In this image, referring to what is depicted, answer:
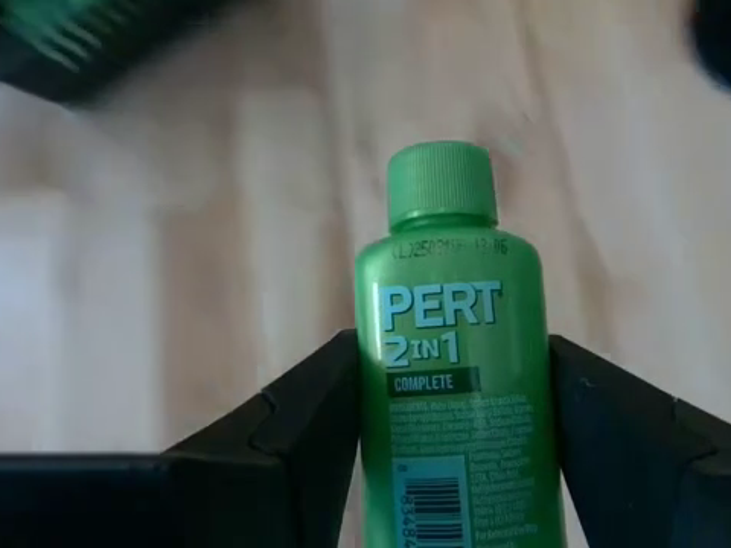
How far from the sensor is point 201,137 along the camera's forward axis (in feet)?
0.755

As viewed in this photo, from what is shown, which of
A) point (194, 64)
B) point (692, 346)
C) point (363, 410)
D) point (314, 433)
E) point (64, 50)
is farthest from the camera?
point (194, 64)

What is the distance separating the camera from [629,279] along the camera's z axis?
0.189m

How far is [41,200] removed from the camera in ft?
0.770

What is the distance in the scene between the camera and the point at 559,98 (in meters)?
0.210

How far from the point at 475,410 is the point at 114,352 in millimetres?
181

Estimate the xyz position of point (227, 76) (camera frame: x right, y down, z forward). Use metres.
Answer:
(-0.063, -0.092, 0.235)

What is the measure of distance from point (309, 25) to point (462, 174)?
17.8 centimetres

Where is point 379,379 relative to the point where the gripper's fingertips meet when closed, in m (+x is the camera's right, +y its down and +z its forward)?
(-0.017, -0.001, -0.020)

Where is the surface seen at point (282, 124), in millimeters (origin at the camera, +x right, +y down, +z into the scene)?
(-37, -67, 226)

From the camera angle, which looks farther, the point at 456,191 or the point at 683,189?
the point at 683,189

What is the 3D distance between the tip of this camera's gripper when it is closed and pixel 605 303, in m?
0.111

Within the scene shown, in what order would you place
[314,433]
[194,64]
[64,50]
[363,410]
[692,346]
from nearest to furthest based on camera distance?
[314,433] < [363,410] < [692,346] < [64,50] < [194,64]

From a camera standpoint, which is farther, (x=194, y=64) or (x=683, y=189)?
(x=194, y=64)

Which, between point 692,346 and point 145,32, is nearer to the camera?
point 692,346

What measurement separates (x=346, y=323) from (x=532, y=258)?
0.120 metres

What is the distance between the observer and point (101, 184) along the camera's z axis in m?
0.232

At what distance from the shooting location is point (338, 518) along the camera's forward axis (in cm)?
8.4

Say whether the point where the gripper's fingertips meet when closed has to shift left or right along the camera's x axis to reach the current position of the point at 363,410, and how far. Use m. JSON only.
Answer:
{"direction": "left", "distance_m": 0.020}

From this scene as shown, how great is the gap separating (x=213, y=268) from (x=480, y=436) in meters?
0.161

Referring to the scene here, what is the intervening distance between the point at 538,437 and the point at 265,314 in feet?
0.473

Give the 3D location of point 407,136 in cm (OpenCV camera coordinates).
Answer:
(1.9, -6.0, 21.6)

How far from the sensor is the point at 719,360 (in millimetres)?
178

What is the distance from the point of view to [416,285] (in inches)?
3.42

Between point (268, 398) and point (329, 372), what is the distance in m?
0.013

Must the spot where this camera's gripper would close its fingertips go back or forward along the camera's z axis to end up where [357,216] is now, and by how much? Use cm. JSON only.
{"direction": "forward", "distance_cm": 10.3}

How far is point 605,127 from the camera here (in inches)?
8.03
